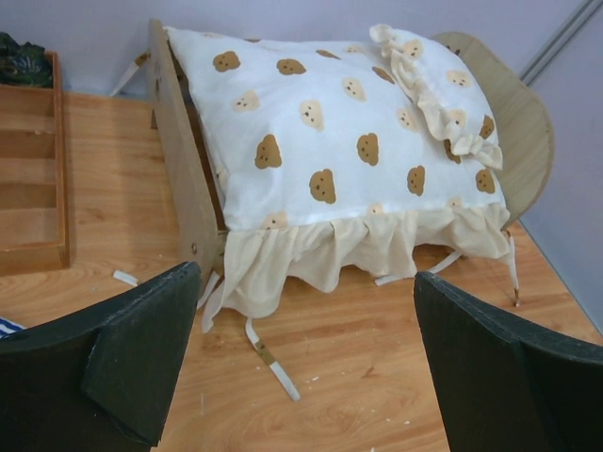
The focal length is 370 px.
I need to center on the white strap at (x=250, y=331). Shift left or right?
=> left
I need to center on the cream bear-print quilt at (x=335, y=176). Shift left or right?
=> right
What's the remaining forward stroke to the white strap at (x=250, y=331)? (in centimeters) Leave out the unit.
=> 10.2
